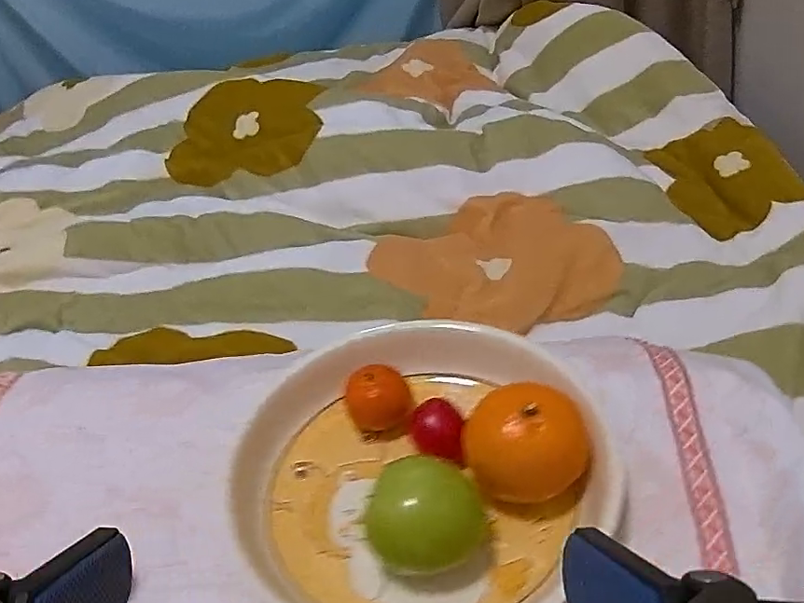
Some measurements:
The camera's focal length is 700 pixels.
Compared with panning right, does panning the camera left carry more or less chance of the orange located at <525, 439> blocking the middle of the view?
Less

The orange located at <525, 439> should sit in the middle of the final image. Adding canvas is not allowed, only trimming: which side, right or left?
Left

